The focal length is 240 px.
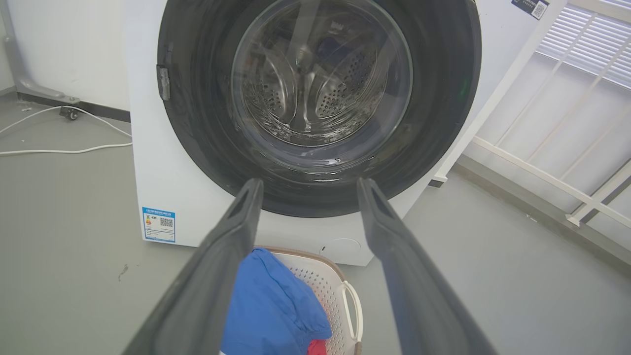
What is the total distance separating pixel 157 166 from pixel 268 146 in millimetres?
218

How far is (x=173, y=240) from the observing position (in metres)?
0.59

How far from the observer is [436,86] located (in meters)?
0.39

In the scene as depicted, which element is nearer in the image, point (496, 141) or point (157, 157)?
point (157, 157)

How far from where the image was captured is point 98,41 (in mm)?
825

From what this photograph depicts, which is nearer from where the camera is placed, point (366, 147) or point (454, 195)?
point (366, 147)

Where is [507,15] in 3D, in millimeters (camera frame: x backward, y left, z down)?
(-360, -306, -246)

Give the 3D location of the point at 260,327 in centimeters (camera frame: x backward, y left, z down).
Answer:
(-43.4, 9.6, 28.3)

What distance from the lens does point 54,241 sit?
0.54 meters

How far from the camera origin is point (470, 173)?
1689 millimetres

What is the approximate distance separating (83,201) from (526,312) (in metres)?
1.47

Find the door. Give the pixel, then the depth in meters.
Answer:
[196,124], 0.393 meters

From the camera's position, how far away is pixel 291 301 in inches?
19.41

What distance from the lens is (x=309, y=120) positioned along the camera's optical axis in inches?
19.07

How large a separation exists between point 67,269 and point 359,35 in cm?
76.5

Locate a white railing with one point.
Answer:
[557,124]

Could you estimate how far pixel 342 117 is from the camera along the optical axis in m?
0.48

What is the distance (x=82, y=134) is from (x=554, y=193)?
2.75 m

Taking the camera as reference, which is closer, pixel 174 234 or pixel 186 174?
pixel 186 174
